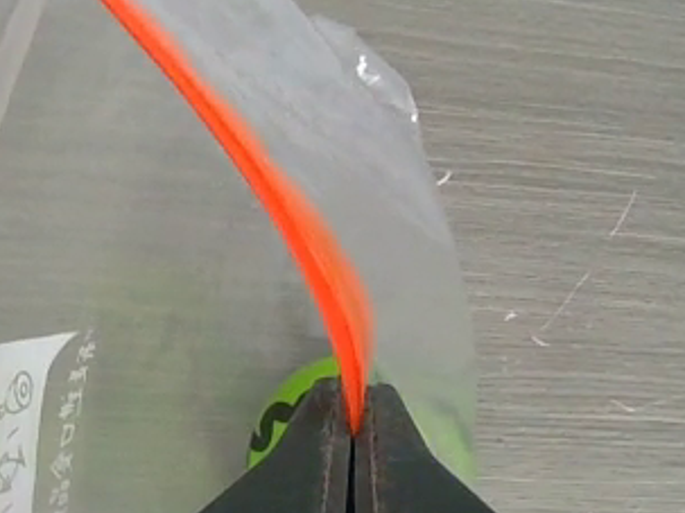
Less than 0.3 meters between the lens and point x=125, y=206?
No
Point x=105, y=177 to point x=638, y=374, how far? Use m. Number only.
0.261
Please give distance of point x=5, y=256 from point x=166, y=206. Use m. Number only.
0.072
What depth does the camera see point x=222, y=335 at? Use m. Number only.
0.388
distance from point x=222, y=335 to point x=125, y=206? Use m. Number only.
0.073
